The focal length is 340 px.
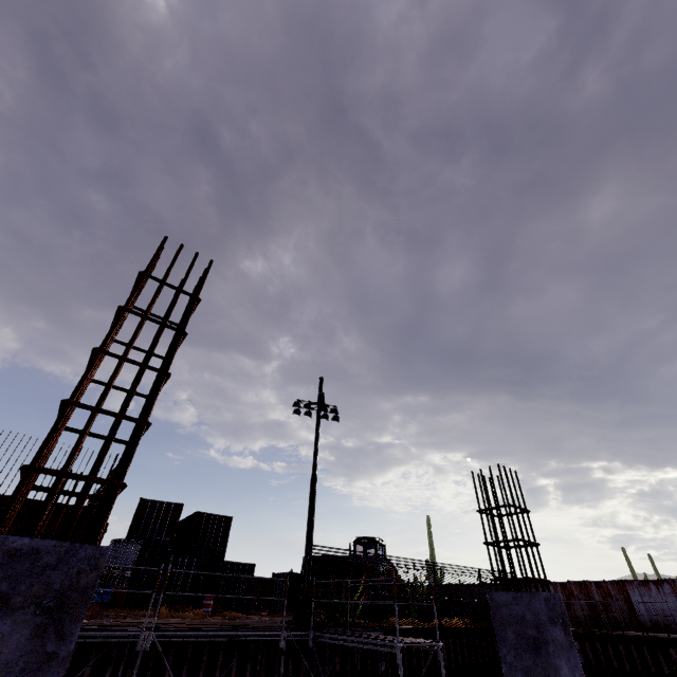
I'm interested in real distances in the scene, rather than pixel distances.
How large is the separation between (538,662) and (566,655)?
1.21 ft

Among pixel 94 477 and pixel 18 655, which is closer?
pixel 18 655

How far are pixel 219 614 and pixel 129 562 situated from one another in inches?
210

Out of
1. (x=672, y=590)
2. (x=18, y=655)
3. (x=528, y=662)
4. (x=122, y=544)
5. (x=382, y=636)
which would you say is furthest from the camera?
(x=672, y=590)

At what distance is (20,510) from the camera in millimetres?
12727

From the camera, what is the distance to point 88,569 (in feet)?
5.79

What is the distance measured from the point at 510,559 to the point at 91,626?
423 inches

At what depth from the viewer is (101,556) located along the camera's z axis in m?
1.82

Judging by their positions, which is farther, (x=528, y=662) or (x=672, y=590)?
(x=672, y=590)

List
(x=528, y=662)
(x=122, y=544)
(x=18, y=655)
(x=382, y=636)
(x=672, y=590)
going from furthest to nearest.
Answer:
(x=672, y=590), (x=122, y=544), (x=382, y=636), (x=528, y=662), (x=18, y=655)

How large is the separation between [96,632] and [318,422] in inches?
467

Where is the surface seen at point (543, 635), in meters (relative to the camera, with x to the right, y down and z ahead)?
(2.22, 3.21, 3.67)

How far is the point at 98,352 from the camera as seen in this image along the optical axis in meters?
2.34

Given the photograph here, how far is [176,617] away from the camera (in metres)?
13.7

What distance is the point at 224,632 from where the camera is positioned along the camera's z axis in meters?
9.39

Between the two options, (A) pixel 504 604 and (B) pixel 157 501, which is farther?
(B) pixel 157 501

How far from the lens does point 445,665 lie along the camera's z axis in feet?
48.5

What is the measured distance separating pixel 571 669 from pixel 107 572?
65.5ft

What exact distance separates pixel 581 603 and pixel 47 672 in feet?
92.2

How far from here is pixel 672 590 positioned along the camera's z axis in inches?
687

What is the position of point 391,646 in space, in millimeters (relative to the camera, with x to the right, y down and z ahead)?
(2183, 12604, 13836)

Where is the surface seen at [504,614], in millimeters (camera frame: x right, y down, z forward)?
(1970, 3279, 4027)

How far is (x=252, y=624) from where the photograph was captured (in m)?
11.4
